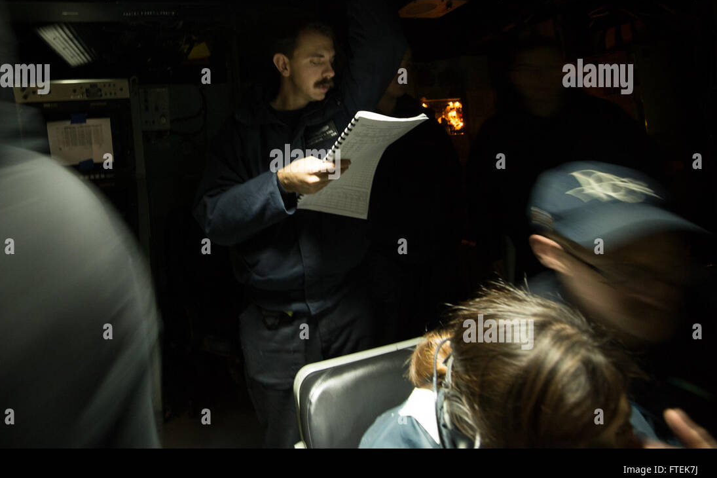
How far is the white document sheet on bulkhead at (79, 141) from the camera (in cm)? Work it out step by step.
Opposite edges: (48, 141), (112, 141)
Real size: about 36.1 cm
Size in the image = 112 - 48 = 64 px
Focal length: about 370 px
Distance = focal length * real size / size in the image = 370 * 36.1 / 64 = 208.7 cm
